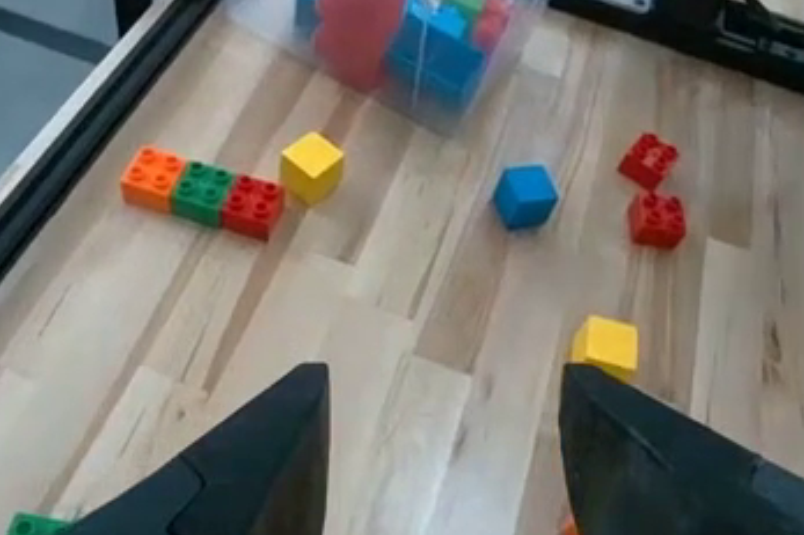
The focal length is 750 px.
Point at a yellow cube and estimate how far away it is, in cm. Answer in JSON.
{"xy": [311, 158], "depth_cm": 48.4}
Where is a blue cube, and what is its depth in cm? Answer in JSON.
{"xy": [527, 195], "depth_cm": 49.3}
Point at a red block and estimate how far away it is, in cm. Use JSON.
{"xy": [645, 167], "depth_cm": 54.8}
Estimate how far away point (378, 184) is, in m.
0.521
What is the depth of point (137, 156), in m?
0.476
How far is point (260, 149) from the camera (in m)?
0.521
